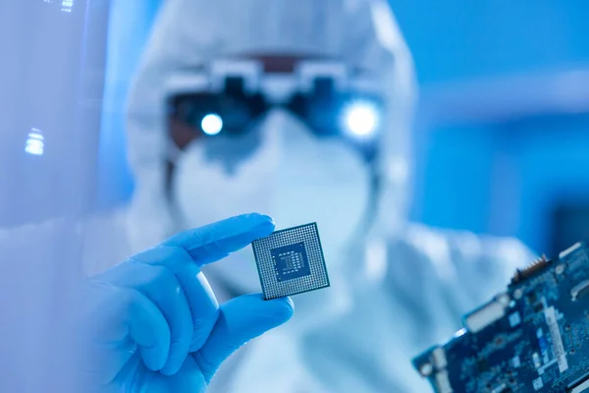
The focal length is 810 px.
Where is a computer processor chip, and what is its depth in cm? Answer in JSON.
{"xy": [291, 261], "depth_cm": 42.0}
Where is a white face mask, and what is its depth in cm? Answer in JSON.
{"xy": [277, 189], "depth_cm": 61.9}
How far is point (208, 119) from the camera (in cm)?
63.3
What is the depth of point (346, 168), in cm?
66.5
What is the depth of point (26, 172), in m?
0.38
